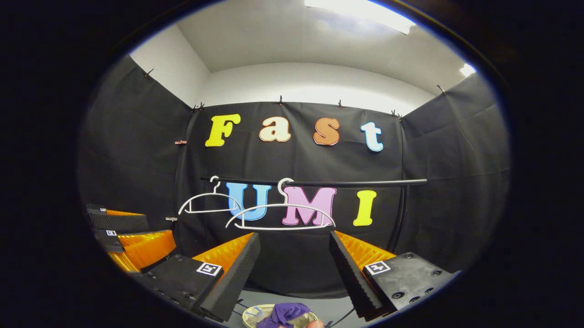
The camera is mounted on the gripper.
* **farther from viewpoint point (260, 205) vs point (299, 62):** Point (299, 62)
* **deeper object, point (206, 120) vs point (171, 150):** Point (206, 120)
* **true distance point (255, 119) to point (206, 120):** 441 mm
